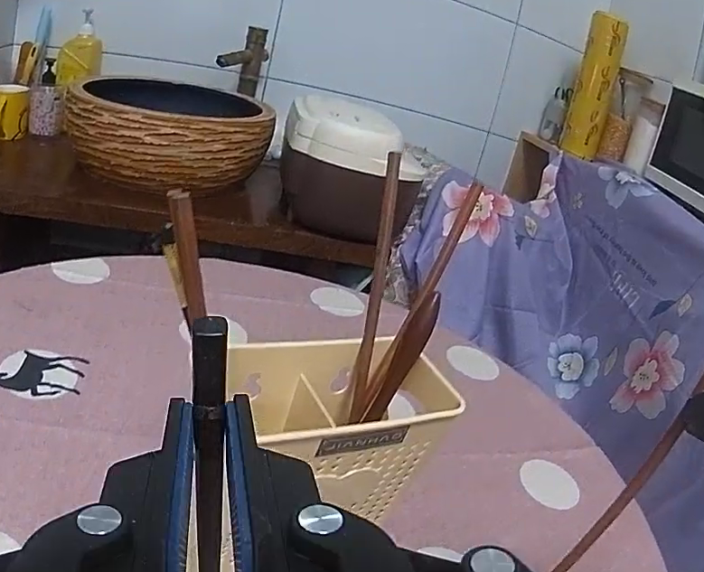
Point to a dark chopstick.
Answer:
(209,534)

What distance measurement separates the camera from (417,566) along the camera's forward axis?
0.246 ft

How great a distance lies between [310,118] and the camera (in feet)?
2.73

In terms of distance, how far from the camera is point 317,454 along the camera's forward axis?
0.26 metres

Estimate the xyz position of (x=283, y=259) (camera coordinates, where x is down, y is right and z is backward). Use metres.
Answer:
(-0.045, -0.118, -0.953)

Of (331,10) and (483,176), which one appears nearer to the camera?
(331,10)

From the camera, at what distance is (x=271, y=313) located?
63.8 centimetres

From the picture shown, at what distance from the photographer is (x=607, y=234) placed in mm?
1092

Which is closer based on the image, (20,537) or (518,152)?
(20,537)

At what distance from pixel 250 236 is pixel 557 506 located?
0.60 metres

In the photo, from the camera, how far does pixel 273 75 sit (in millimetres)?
1200

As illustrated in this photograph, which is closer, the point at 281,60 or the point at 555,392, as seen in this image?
the point at 555,392

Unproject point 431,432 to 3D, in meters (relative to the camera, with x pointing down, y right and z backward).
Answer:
(0.079, 0.046, -0.298)

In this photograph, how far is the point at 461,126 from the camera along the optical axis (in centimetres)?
137.9

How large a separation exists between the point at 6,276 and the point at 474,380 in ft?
1.81

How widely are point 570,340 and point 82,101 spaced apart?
3.382 feet

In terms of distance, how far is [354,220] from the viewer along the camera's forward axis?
886 millimetres

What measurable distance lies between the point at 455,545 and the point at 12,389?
1.274 ft
